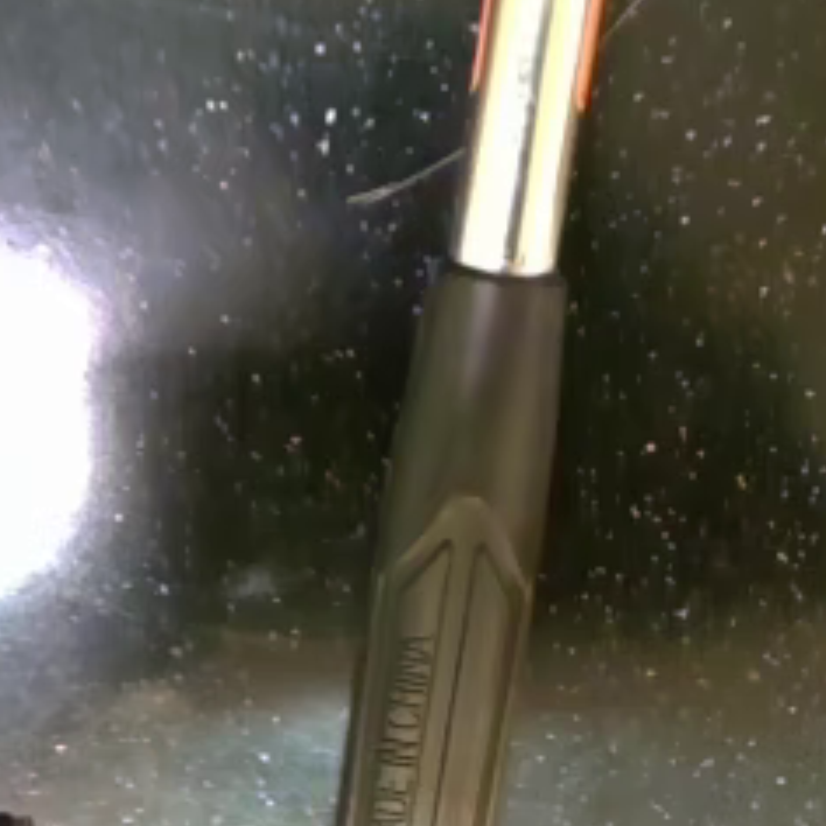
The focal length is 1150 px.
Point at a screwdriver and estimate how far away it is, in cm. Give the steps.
Position in the image: (470, 446)
Endpoints: (403, 416), (555, 440)
Span in the image = sqrt((555 - 403)^2 + (440 - 416)^2) = 154 px
True span: about 1.4 cm
Distance = focal length * true span / span in the image = 1150 * 1.4 / 154 = 10.5 cm
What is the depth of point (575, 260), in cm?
11.3
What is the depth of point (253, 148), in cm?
10.6
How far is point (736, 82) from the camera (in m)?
0.11
